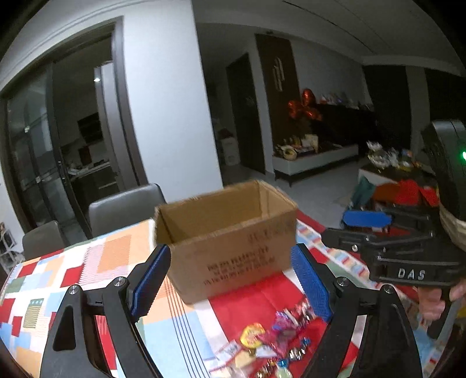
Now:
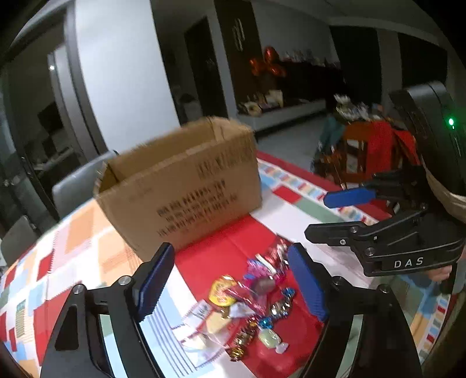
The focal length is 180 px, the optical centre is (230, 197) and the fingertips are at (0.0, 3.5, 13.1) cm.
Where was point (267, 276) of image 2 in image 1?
[290, 327]
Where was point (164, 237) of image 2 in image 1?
[208, 285]
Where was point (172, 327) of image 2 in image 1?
[203, 359]
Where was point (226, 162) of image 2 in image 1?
[272, 233]
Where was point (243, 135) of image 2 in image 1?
[289, 211]
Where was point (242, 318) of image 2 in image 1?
[265, 358]
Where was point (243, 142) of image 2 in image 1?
[289, 217]
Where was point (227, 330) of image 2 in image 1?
[251, 366]
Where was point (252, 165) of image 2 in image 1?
[293, 235]
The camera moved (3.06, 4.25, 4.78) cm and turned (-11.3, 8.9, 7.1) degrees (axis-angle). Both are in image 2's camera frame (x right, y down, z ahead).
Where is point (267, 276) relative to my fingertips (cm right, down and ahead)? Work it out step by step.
Same point in image 1: (290, 327)
Lens distortion: too large to triangulate
Depth ~ 20.9 cm
Right of the camera ~ 4.6 cm
Down from the camera ~ 10.0 cm
From the fingertips = (right, down, depth) - fingertips = (4.6, 10.0, 20.9) - (0.0, 3.5, 13.1) = (4.6, 6.5, 7.8) cm
Between the fingers? no
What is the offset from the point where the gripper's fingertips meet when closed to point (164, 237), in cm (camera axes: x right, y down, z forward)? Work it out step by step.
Same point in image 1: (208, 285)
Lens distortion: too large to triangulate
Depth ~ 25.2 cm
Right of the camera ~ -10.0 cm
Down from the camera ~ 5.9 cm
From the fingertips = (right, down, depth) - fingertips = (-10.0, 5.9, 25.2) - (0.0, 3.5, 13.1) = (-10.0, 2.4, 12.1) cm
Between the fingers? no
